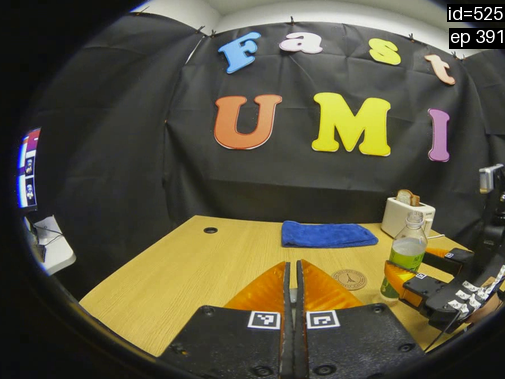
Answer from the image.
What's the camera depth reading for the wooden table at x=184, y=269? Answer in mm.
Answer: around 389 mm
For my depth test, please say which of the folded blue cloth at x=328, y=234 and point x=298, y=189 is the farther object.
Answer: point x=298, y=189
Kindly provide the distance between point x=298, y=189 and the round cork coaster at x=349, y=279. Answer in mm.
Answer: around 448 mm
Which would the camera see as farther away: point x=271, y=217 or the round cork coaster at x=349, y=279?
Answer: point x=271, y=217
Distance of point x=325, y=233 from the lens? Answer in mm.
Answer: around 573 mm
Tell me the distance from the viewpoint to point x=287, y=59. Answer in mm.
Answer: around 690 mm
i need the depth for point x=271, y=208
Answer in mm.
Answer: around 750 mm
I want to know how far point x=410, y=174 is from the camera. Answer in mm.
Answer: around 550 mm
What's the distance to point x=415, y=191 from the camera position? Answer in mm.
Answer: around 553 mm
